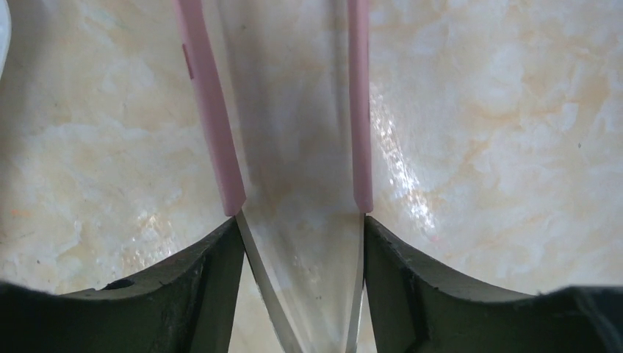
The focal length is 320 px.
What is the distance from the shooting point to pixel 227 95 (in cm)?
14.1

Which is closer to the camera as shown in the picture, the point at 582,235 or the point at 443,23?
the point at 443,23

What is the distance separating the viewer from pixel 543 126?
0.143 metres

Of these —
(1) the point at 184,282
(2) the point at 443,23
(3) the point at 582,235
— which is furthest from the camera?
(3) the point at 582,235

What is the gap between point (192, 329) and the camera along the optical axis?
3.10 inches

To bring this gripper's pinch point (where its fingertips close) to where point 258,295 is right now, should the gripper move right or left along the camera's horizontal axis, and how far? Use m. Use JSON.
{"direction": "left", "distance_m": 0.024}

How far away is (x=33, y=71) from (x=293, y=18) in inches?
4.65

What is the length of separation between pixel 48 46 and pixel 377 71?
0.472 ft

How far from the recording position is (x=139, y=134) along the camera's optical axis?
0.146 m

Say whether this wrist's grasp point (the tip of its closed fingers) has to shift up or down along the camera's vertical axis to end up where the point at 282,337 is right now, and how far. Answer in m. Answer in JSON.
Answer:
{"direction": "down", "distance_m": 0.065}

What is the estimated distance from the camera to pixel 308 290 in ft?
0.538

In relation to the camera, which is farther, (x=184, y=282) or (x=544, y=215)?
(x=544, y=215)

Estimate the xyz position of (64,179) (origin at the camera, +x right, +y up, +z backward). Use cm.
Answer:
(-11.9, 0.0, -15.1)

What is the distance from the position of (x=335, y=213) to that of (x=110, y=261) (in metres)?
0.118

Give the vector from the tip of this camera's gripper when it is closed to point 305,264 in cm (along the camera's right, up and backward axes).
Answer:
(0.1, -2.3, -1.2)

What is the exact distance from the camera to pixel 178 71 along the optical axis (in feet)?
0.457

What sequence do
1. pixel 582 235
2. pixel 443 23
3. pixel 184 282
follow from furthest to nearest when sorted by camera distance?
pixel 582 235, pixel 443 23, pixel 184 282

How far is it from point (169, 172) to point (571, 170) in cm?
19.0

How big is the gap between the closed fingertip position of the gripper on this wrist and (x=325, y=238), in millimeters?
16

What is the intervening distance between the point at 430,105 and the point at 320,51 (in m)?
0.054

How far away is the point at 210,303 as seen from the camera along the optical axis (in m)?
0.093

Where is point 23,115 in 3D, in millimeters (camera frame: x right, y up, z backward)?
(-133, 29, -144)

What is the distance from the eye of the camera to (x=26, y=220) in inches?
6.17

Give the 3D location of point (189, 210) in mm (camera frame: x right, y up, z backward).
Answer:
(-59, -16, -154)

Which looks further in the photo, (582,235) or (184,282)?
(582,235)

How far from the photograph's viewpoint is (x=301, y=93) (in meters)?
0.141

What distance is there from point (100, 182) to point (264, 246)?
8.5 cm
